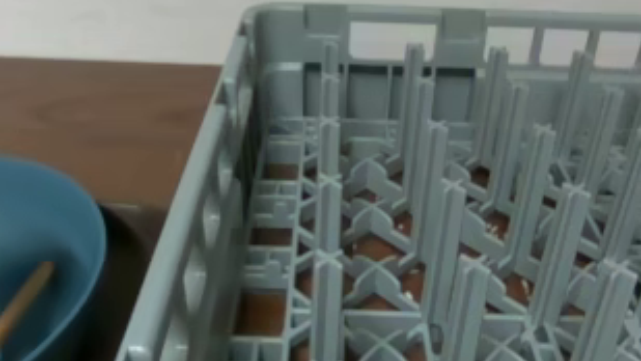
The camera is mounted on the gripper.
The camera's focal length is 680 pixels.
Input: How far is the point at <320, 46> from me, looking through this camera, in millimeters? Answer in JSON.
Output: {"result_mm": 465}
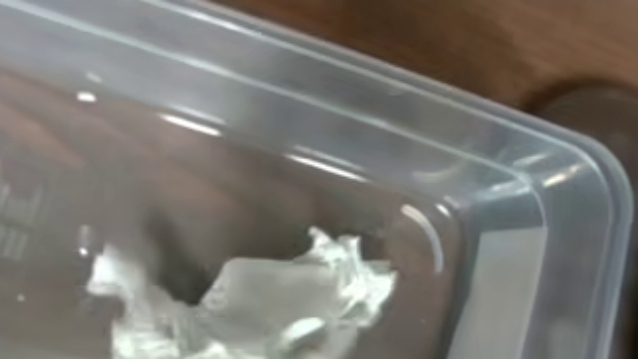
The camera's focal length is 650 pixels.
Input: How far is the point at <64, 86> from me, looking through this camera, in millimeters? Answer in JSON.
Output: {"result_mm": 256}
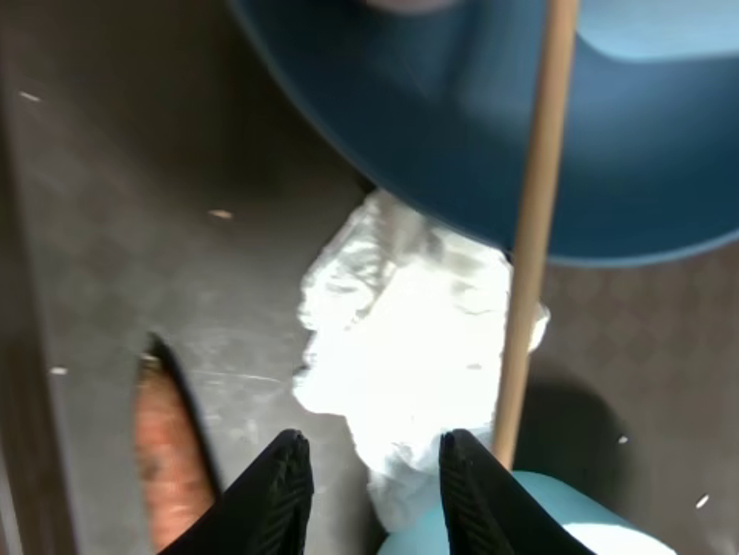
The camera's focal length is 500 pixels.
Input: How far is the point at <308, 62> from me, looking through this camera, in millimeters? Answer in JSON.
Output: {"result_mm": 119}
